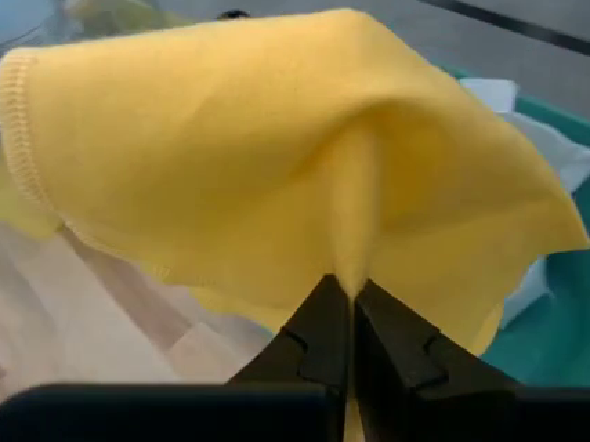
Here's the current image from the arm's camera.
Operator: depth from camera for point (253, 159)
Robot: 10.6 centimeters
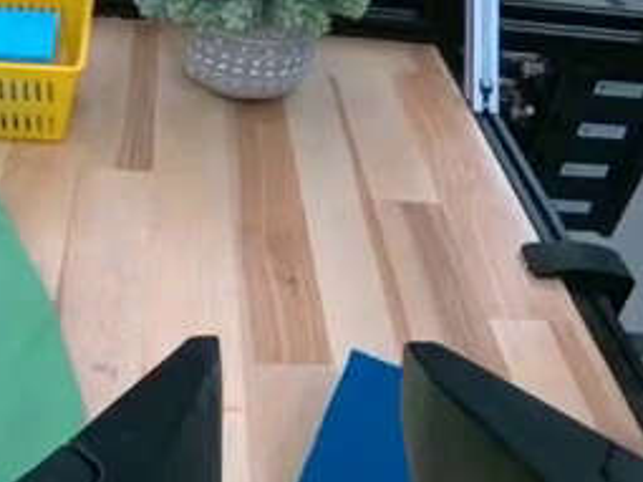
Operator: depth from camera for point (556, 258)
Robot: 49.4 centimeters
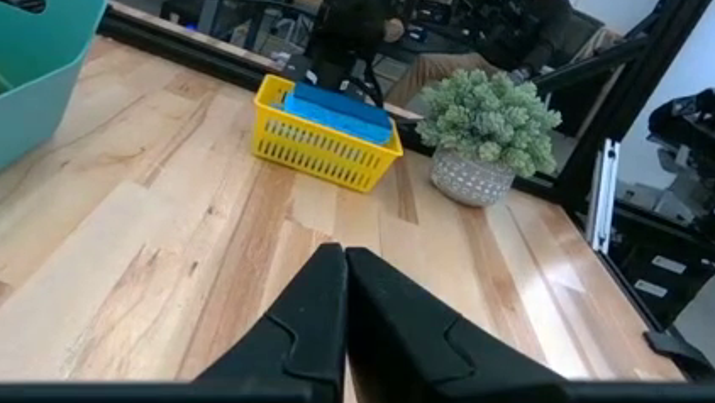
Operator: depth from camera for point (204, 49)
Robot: 78.1 centimeters
